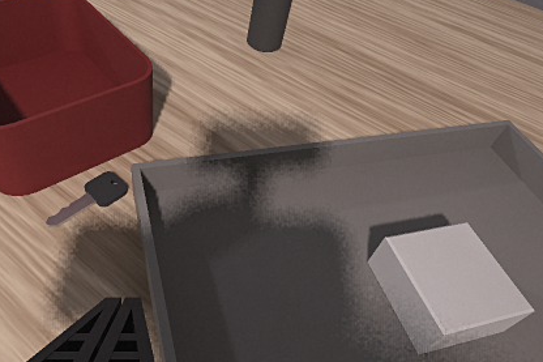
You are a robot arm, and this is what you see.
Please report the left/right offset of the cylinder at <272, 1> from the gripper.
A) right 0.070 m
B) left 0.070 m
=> A) right 0.070 m
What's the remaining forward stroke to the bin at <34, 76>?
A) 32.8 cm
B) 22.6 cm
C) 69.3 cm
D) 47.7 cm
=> B) 22.6 cm
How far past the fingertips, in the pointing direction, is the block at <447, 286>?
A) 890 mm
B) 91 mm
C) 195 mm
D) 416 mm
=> B) 91 mm
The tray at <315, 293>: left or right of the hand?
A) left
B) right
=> B) right
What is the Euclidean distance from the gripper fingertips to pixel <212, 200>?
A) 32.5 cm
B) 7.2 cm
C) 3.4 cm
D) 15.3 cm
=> D) 15.3 cm
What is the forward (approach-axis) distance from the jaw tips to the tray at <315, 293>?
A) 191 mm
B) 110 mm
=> B) 110 mm
